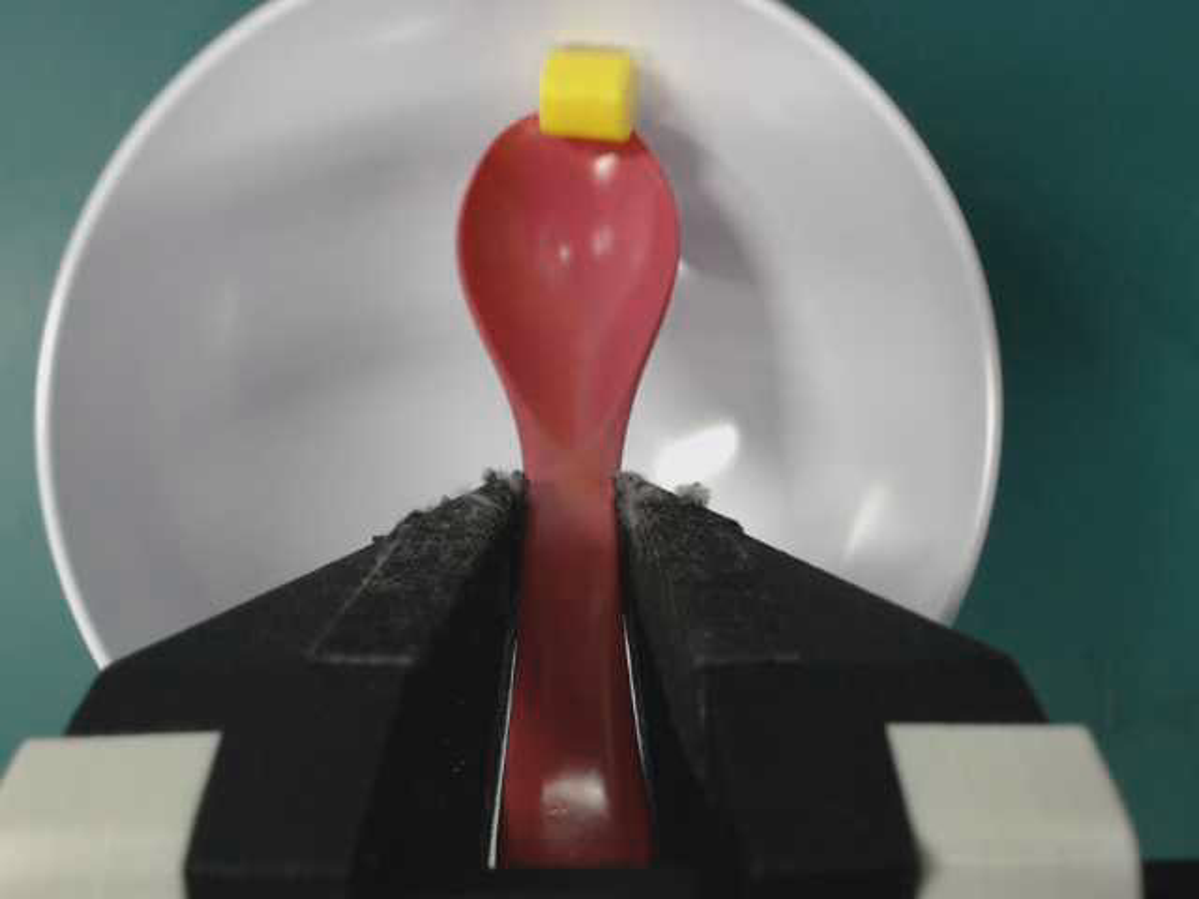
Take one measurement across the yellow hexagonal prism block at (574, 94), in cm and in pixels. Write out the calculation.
Physical size ≈ 1.5 cm
Opposite edges: (540, 94), (634, 94)
Size in pixels = 634 - 540 = 94 px
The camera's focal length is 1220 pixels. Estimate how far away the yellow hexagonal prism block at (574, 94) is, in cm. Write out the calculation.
Depth = focal length · physical size / size in pixels = 1220 · 1.5 / 94 = 19.5 cm
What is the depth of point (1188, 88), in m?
0.253
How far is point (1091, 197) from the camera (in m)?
0.253
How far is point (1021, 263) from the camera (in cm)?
25.4
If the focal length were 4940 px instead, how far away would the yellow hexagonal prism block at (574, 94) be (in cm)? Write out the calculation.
Depth = focal length · physical size / size in pixels = 4940 · 1.5 / 94 = 78.8 cm
